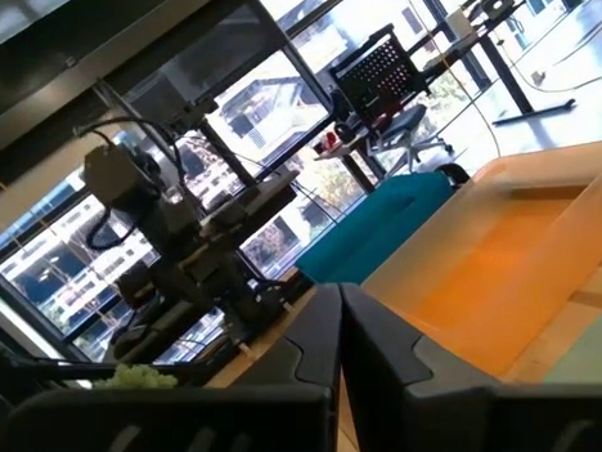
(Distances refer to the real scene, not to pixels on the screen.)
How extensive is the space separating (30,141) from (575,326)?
144.86 inches

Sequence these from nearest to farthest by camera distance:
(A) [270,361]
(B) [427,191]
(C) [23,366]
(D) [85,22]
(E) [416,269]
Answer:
1. (A) [270,361]
2. (E) [416,269]
3. (B) [427,191]
4. (C) [23,366]
5. (D) [85,22]

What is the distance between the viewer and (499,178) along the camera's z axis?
545 mm

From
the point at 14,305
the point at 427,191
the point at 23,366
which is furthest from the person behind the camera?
the point at 14,305

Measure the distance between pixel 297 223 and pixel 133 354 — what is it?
97.96 inches

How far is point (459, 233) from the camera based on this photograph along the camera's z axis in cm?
52.9

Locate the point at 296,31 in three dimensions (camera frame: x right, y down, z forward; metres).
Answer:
(-0.037, -1.621, 3.486)

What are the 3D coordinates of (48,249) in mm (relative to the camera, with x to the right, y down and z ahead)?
(-2020, 186, 3329)

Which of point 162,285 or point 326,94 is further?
point 326,94

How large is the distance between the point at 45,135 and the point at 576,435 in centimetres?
376.6

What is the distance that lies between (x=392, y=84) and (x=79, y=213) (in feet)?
8.50

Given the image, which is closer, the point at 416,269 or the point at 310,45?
the point at 416,269

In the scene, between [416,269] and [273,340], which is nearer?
[416,269]

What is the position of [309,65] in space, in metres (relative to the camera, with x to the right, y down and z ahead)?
(0.071, -1.358, 3.532)

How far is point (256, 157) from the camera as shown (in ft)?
11.68

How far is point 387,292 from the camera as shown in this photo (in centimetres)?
50.4

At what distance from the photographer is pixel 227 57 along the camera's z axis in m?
3.43

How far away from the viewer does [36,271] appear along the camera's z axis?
10.940ft

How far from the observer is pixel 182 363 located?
749 millimetres

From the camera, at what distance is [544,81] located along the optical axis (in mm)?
3580

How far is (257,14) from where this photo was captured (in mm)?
3451

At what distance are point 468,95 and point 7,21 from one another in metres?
3.40

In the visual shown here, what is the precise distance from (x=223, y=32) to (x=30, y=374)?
3283mm
